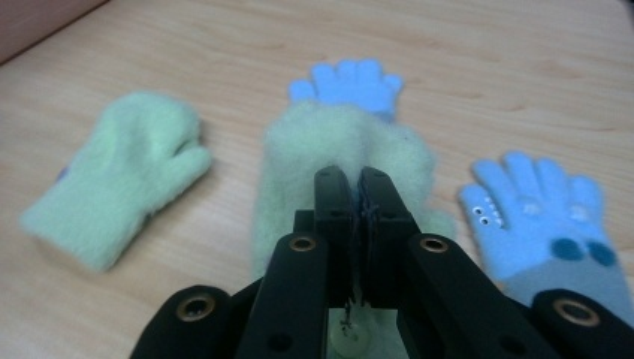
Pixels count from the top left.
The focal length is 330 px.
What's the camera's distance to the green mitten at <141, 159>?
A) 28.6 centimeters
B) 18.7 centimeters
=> B
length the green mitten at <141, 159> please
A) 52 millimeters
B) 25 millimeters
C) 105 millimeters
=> C
